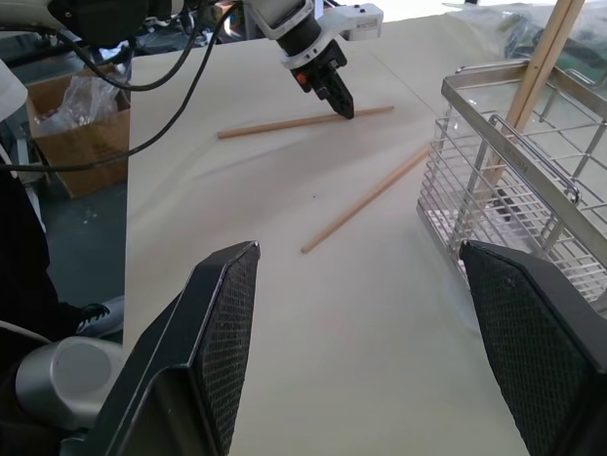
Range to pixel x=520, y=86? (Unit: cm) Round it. approximately 28 cm
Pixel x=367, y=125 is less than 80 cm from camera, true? yep
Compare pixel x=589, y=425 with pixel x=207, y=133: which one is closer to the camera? pixel x=589, y=425
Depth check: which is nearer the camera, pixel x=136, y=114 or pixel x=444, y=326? pixel x=444, y=326
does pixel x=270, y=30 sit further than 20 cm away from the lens yep
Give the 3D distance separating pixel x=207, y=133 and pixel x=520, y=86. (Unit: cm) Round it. approximately 35 cm
